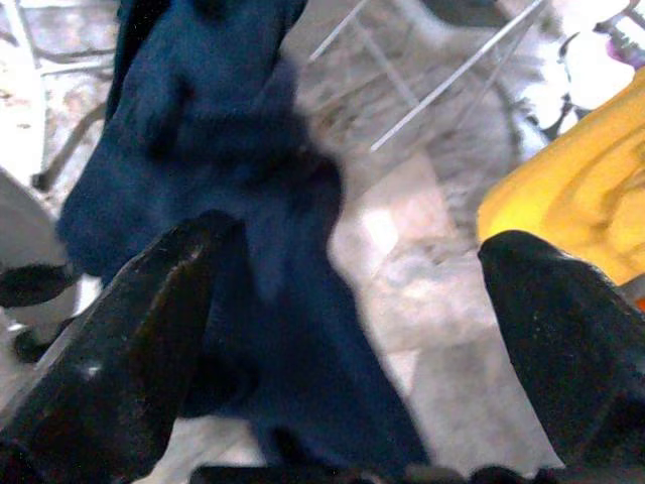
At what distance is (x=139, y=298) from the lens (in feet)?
0.21

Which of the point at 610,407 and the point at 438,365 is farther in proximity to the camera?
the point at 438,365

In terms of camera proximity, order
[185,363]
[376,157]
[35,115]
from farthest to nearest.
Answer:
[376,157] > [35,115] > [185,363]

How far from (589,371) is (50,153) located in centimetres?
108.5

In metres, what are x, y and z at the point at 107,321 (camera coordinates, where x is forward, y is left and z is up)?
(0.062, 0.033, -0.013)

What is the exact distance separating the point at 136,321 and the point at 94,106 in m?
1.13

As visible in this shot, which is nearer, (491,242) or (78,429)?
(78,429)

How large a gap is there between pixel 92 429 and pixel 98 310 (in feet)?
0.06

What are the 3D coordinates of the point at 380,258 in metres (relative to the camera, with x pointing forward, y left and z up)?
(1.027, -0.148, -0.051)

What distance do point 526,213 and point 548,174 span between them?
94mm

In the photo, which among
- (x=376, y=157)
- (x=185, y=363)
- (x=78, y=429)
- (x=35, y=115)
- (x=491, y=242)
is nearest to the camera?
(x=78, y=429)

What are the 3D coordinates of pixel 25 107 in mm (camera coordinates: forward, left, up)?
(943, 686, 304)

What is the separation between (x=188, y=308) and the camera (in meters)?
0.07

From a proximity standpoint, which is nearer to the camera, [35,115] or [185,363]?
[185,363]

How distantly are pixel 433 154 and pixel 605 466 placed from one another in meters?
1.28

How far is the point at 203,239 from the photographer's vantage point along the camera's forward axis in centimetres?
8.4

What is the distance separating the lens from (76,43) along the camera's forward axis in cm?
107.5

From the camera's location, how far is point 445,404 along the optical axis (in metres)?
0.91

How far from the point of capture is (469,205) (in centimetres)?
120.9

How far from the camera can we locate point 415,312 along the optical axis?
3.236 ft

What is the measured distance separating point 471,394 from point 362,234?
453 millimetres

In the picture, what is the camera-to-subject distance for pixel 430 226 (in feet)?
3.70

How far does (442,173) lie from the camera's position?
123.8cm
